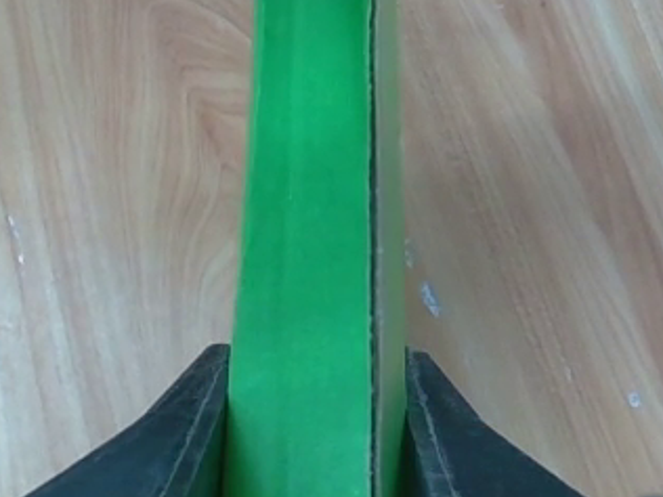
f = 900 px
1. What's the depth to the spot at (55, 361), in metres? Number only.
0.21
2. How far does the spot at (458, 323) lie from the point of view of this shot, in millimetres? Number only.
218
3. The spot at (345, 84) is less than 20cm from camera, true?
yes
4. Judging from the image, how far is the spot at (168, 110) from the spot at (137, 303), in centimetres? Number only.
5
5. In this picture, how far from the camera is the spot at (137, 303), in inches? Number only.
9
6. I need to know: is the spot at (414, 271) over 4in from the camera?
yes
